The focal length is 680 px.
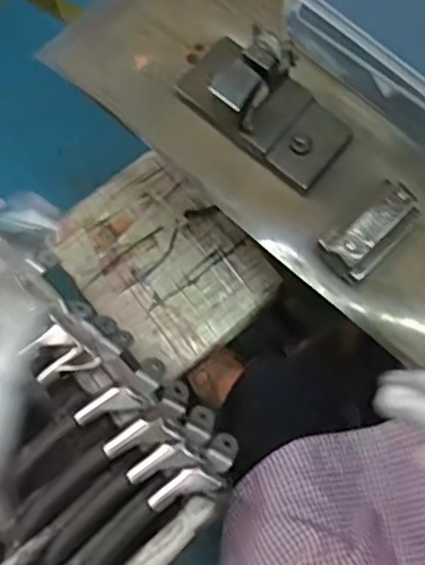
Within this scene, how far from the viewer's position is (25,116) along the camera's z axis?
1.405 meters

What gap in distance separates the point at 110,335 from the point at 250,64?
0.250 m

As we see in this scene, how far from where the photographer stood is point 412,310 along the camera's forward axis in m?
0.509

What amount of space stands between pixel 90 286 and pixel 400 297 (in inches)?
20.70

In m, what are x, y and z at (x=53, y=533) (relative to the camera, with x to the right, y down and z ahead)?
(-0.130, 0.207, 0.585)

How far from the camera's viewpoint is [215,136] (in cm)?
53.1

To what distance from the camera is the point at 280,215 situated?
1.731 ft

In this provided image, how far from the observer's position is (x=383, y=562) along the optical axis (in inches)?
22.78

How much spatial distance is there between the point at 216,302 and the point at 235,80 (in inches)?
18.56

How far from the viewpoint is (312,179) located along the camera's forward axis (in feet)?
1.665

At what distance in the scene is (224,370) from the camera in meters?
1.141

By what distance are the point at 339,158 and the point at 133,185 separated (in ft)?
1.646

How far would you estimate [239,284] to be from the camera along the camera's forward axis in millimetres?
914

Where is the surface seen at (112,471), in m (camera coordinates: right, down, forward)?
(-0.084, 0.161, 0.596)

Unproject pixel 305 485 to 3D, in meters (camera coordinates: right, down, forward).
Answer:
(0.082, 0.176, 0.595)

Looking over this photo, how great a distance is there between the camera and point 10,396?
0.390 meters

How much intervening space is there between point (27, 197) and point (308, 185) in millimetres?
975
